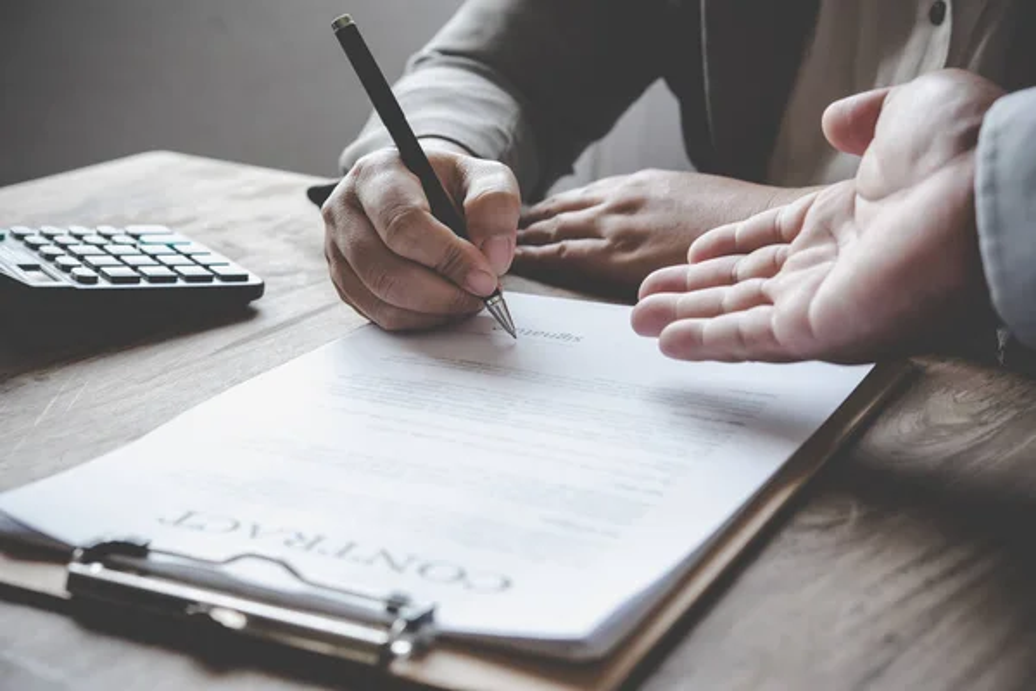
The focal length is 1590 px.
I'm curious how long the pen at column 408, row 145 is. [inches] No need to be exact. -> About 6 in.
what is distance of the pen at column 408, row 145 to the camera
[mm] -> About 637 mm.
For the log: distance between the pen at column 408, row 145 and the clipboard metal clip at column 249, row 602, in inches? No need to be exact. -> About 10 in.
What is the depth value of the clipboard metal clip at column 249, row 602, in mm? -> About 443 mm.
